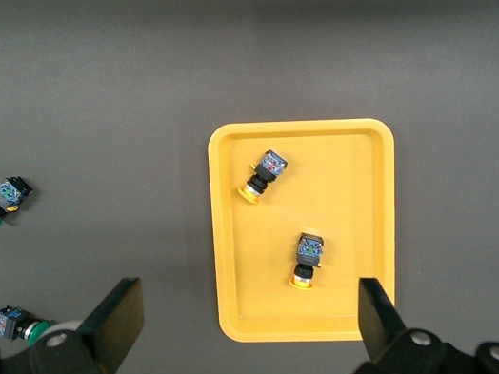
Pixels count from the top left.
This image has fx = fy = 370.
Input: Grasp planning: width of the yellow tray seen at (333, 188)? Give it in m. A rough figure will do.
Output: about 0.26 m
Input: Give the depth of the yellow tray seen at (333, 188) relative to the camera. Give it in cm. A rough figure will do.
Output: about 56 cm
